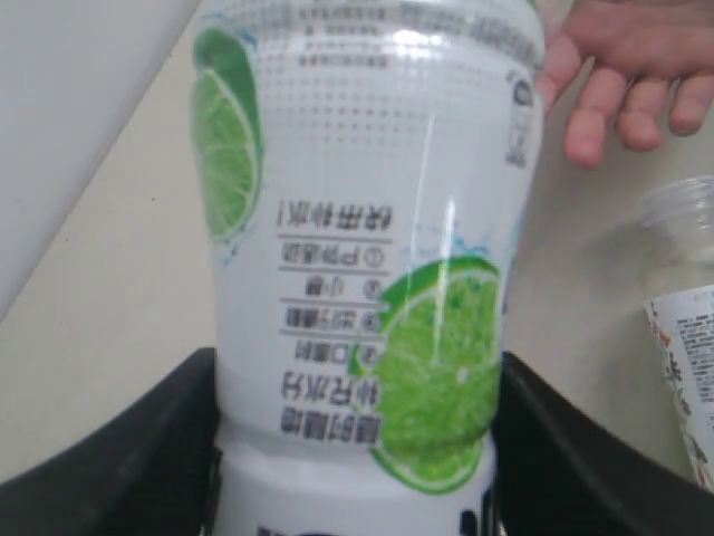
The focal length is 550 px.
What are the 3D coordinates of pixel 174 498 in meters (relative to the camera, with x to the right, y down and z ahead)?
(-0.029, 0.040, 0.088)

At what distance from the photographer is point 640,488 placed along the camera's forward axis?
70 mm

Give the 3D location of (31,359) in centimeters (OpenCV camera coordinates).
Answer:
(-27.4, 9.8, 47.1)

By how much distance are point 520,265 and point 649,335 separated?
0.274 ft

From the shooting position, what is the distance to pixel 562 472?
79mm

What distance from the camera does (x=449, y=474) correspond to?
8.7cm

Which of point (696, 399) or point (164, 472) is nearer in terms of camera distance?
point (164, 472)

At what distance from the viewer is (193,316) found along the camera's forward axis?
0.428 m

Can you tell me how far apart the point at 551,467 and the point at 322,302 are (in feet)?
0.139

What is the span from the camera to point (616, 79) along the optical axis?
26.5 centimetres

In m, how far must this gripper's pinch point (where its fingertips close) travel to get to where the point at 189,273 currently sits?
0.344

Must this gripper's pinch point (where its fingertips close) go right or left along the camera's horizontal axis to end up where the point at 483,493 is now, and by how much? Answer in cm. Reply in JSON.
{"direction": "right", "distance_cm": 2.0}

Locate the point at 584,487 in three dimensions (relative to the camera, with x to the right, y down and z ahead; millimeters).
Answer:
(30, 31, 71)

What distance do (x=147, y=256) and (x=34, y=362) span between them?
0.450ft

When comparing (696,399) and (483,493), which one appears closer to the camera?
(483,493)

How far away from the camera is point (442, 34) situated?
0.273 feet

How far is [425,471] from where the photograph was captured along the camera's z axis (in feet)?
0.281

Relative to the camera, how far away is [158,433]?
0.267 ft

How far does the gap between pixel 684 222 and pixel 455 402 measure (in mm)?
265

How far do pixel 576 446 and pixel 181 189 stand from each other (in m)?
0.418

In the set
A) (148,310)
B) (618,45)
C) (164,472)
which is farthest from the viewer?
(148,310)

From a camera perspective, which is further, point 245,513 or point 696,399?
point 696,399

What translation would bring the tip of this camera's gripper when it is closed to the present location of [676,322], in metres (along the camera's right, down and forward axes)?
(0.158, 0.007, 0.156)

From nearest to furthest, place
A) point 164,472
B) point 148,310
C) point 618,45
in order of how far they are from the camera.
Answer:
point 164,472 < point 618,45 < point 148,310

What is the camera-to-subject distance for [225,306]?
0.305 ft

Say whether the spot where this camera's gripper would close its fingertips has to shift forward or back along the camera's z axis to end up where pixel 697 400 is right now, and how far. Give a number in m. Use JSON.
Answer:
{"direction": "forward", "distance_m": 0.148}
